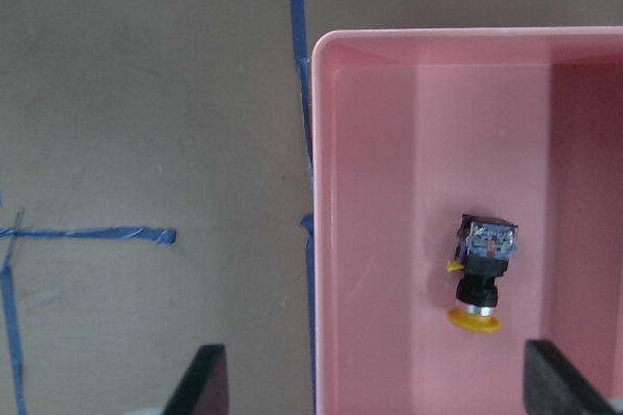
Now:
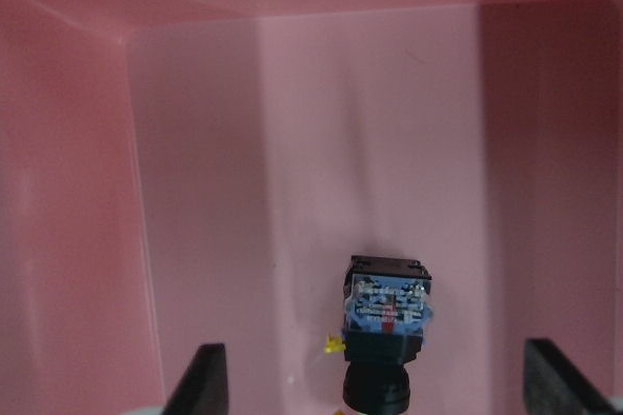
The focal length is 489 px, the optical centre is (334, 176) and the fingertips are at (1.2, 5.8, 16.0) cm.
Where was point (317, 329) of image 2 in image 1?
[437, 258]
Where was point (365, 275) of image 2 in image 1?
[479, 223]
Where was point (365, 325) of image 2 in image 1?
[477, 253]
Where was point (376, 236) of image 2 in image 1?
[478, 202]
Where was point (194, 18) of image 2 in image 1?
[379, 64]
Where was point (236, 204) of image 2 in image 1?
[393, 180]
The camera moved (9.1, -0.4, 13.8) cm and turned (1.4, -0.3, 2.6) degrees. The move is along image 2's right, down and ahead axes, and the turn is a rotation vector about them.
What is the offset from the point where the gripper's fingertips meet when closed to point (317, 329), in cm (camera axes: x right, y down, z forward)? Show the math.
In image 1: (437, 258)
Lens distortion: small
With the camera's turn undone = (437, 258) rotated by (-1.4, 0.3, -2.6) degrees = (444, 266)
Parallax in x = 444 - 317 = 127 px
Pixels from centre = 444 - 334 = 110 px
Depth = (focal length × move right - pixels from centre × move ahead) / parallax = (489 × 9.1 - 110 × 13.8) / 127 = (4449.9 - 1518) / 127 = 2931.9 / 127 = 23.1 cm
Right of the camera = (x - centre x) × depth / focal length = (317 - 334) × 23.1 / 489 = -0.8 cm
Down from the camera = (y - centre y) × depth / focal length = (329 - 176) × 23.1 / 489 = 7.2 cm
From the fingertips = (right, down, depth) - fingertips = (-0.8, 7.2, 23.1) - (1.2, 5.8, 16.0) = (-2.0, 1.4, 7.1) cm
Between the fingers? no
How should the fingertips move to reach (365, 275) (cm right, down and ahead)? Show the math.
In image 1: (479, 223)
Lens distortion: small
With the camera's turn undone = (479, 223) rotated by (-1.4, 0.3, -2.6) degrees = (484, 228)
Parallax in x = 484 - 365 = 119 px
Pixels from centre = 484 - 334 = 150 px
Depth = (focal length × move right - pixels from centre × move ahead) / parallax = (489 × 9.1 - 150 × 13.8) / 119 = (4449.9 - 2070) / 119 = 2379.9 / 119 = 20.0 cm
Right of the camera = (x - centre x) × depth / focal length = (365 - 334) × 20.0 / 489 = 1.3 cm
Down from the camera = (y - centre y) × depth / focal length = (275 - 176) × 20.0 / 489 = 4.0 cm
From the fingertips = (right, down, depth) - fingertips = (1.3, 4.0, 20.0) - (1.2, 5.8, 16.0) = (0.1, -1.8, 4.0) cm
Between the fingers? no
